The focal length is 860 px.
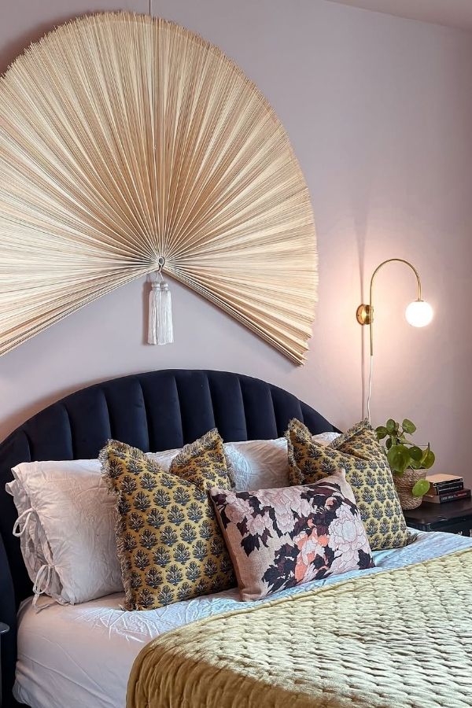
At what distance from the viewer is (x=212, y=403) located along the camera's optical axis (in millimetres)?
3145

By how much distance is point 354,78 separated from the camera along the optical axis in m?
3.74

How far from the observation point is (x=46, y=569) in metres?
2.49

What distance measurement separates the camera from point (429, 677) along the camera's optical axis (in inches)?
66.9

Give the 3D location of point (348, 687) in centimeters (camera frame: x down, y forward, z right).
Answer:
(64, 166, 22)

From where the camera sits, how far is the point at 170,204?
3.08 metres

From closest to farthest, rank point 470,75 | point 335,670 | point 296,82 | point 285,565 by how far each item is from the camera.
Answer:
1. point 335,670
2. point 285,565
3. point 296,82
4. point 470,75

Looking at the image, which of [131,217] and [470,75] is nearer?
[131,217]

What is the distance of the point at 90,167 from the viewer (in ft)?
9.45

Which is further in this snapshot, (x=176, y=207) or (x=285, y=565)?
(x=176, y=207)

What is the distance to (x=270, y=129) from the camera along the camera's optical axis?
3393 millimetres

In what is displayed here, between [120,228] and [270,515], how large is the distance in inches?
44.5

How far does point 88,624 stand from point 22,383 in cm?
88

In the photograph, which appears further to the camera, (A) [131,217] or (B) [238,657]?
(A) [131,217]

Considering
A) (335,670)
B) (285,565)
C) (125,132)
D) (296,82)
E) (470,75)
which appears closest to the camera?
(335,670)

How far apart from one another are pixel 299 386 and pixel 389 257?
779mm

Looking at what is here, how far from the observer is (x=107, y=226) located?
115 inches

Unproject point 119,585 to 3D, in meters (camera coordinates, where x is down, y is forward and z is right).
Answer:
(0.67, 2.49, -0.33)

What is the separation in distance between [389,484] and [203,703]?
4.36ft

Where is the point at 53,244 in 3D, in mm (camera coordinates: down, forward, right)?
(-358, 2812, -596)

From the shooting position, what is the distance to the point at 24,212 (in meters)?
2.74

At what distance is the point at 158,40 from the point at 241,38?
448 mm

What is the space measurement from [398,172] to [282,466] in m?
1.65
